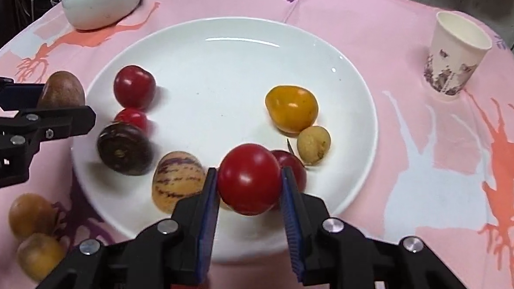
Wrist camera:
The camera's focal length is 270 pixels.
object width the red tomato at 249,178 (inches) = 1.0
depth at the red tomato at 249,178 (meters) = 0.102
